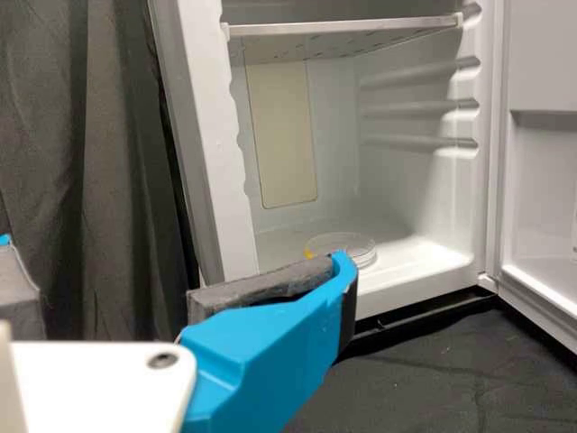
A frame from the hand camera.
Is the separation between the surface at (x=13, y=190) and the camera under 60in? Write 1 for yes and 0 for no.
1
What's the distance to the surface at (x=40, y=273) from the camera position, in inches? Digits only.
26.6
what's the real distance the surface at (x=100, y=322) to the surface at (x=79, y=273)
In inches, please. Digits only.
3.8
